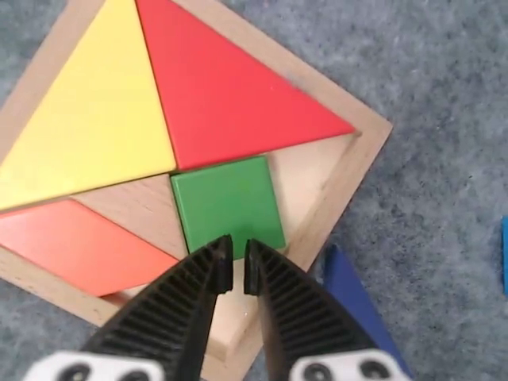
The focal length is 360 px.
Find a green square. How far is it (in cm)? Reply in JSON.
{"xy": [227, 202], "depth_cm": 13.0}
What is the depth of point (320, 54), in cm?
14.4
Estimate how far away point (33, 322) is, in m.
0.132
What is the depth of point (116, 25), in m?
0.122
